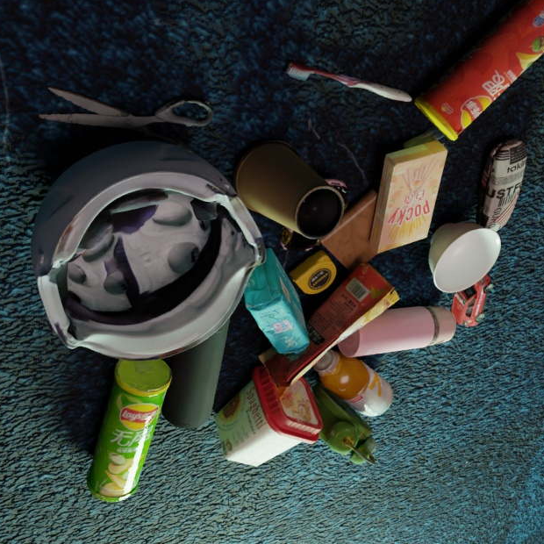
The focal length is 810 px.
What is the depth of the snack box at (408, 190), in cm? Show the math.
Opposite edges: (419, 144), (397, 247)
Actual size parallel to the image plane ≈ 14.0 cm
Size in the image = √((419 − 397)² + (247 − 144)²) = 105 px
Depth = focal length × actual size / size in the image = 810 × 14.0 / 105 = 108.0 cm
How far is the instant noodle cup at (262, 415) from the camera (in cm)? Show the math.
Opposite edges: (217, 431), (312, 392)
Actual size parallel to the image plane ≈ 15.1 cm
Size in the image = √((312 − 217)² + (431 − 392)²) = 103 px
Depth = focal length × actual size / size in the image = 810 × 15.1 / 103 = 118.7 cm
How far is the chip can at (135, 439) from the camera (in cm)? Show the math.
Opposite edges: (146, 360), (110, 501)
Actual size parallel to the image plane ≈ 19.2 cm
Size in the image = √((146 − 110)² + (501 − 360)²) = 146 px
Depth = focal length × actual size / size in the image = 810 × 19.2 / 146 = 106.5 cm
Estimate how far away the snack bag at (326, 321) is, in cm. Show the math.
Opposite edges: (268, 370), (384, 278)
Actual size parallel to the image plane ≈ 20.6 cm
Size in the image = √((384 − 268)² + (370 − 278)²) = 148 px
Depth = focal length × actual size / size in the image = 810 × 20.6 / 148 = 112.7 cm
